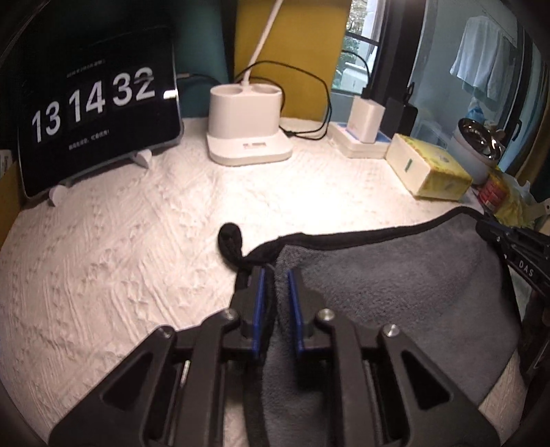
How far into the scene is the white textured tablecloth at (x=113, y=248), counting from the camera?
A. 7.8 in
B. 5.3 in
B.
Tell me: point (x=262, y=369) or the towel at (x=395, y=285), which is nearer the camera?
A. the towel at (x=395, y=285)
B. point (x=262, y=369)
B.
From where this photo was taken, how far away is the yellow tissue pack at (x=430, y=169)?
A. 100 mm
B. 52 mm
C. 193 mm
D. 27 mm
C.
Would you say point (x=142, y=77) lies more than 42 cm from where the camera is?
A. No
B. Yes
A.
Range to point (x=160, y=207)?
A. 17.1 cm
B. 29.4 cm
A.
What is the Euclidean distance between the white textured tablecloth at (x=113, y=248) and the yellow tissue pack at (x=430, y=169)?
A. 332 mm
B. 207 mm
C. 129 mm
A.
